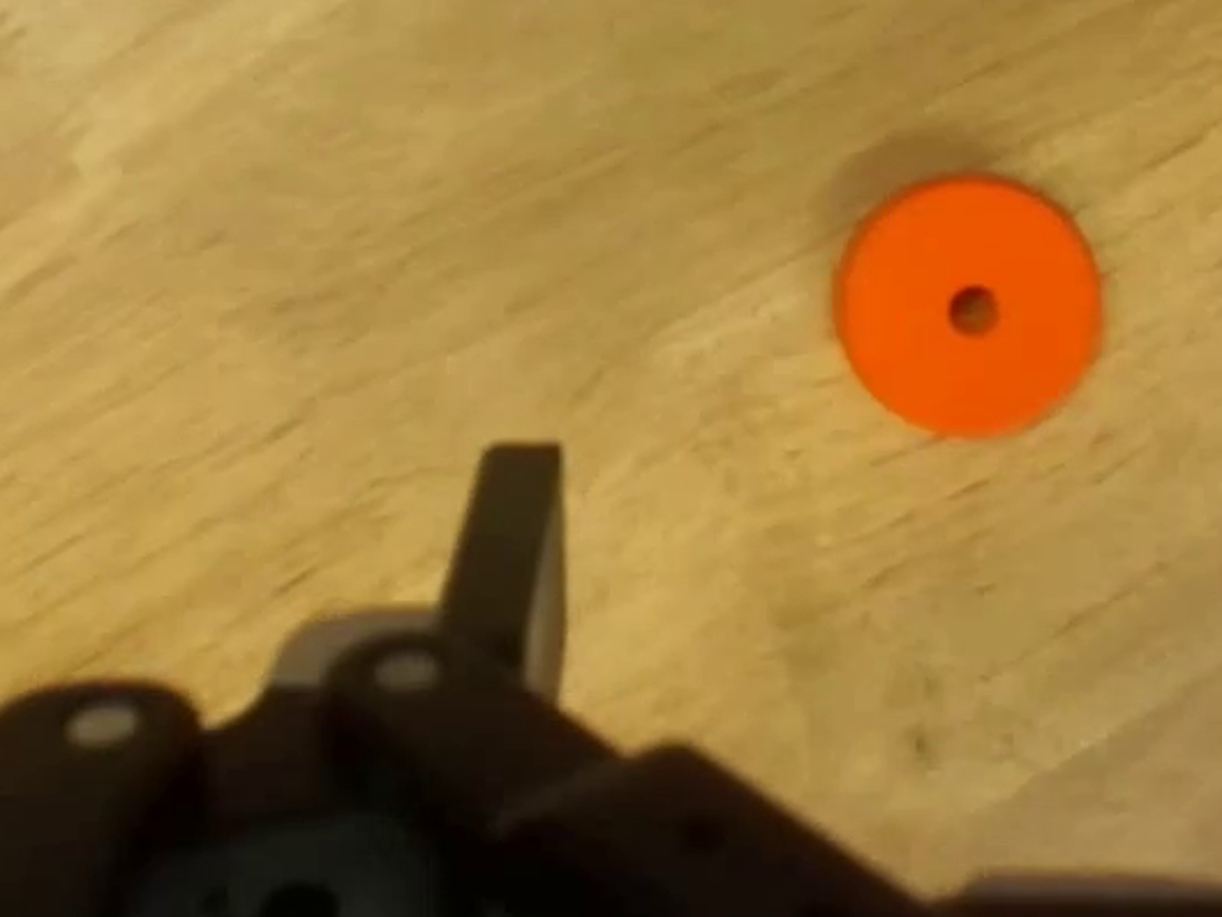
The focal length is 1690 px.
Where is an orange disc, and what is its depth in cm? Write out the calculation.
Location: (971, 273)
Edges: (835, 306), (1098, 306)
Apparent size = 1098 - 835 = 263 px
Physical size ≈ 3.7 cm
Distance = focal length * physical size / apparent size = 1690 * 3.7 / 263 = 23.8 cm
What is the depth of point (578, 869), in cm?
8.9
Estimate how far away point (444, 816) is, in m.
0.101
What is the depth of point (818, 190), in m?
0.245
